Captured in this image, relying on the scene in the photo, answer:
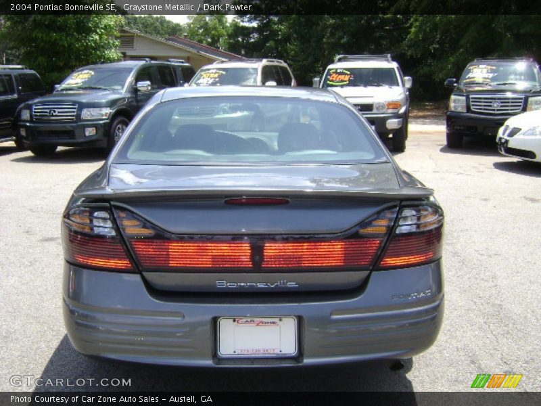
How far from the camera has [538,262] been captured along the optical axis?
220 inches

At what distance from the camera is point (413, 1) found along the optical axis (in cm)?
2475

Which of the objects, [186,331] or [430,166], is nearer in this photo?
[186,331]

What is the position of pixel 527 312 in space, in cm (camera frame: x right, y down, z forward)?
(181, 77, 444)

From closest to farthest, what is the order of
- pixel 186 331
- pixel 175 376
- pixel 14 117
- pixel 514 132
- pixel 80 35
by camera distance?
pixel 186 331, pixel 175 376, pixel 514 132, pixel 14 117, pixel 80 35

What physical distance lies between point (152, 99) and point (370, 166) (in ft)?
5.88

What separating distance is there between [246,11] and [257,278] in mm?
44030

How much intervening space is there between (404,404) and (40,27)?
60.8 feet

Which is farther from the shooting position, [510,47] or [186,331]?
[510,47]

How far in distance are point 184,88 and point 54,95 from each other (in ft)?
28.9

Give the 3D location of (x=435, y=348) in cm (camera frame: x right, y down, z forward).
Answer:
(102, 89, 387)

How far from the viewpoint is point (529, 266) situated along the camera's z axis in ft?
17.9

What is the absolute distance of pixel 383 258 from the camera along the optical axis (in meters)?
2.84

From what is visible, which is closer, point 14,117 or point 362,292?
point 362,292

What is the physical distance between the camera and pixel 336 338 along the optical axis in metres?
2.75

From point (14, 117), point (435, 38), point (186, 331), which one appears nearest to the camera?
point (186, 331)

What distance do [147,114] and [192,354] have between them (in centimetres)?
189

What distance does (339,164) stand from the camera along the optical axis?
342 cm

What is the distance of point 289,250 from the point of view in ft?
9.06

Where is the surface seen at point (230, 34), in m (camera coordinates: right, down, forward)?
(-3.10, -13.22, 49.34)

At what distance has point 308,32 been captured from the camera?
33.8 meters

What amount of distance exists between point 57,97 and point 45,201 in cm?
485

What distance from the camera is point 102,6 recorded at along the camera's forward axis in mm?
19547
